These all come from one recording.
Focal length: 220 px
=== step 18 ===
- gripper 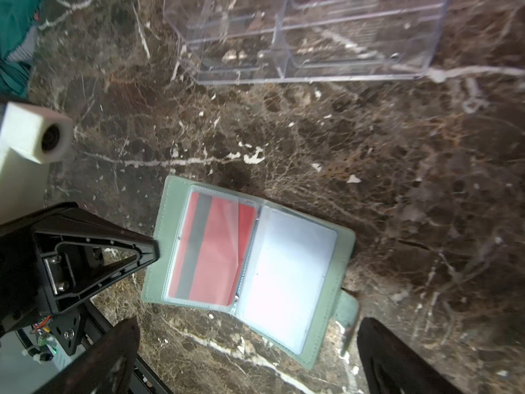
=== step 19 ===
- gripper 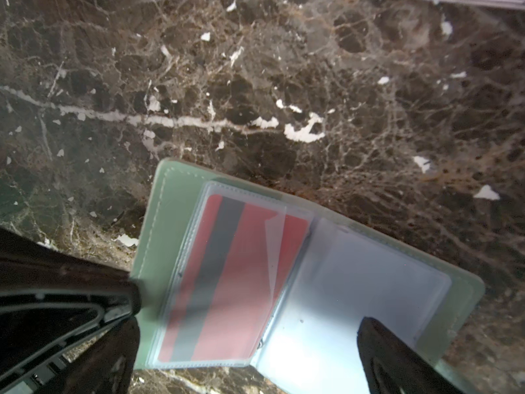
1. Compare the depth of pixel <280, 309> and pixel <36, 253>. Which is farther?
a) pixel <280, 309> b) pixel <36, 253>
a
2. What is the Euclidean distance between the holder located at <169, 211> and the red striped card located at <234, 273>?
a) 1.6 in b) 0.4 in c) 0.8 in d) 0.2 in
a
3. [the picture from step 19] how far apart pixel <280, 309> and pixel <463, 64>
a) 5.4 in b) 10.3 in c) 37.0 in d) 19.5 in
a
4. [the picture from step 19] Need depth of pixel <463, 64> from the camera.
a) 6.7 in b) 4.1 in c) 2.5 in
b
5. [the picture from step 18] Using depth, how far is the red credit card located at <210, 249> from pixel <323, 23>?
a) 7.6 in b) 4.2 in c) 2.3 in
a
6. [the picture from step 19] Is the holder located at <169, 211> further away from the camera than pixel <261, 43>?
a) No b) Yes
a
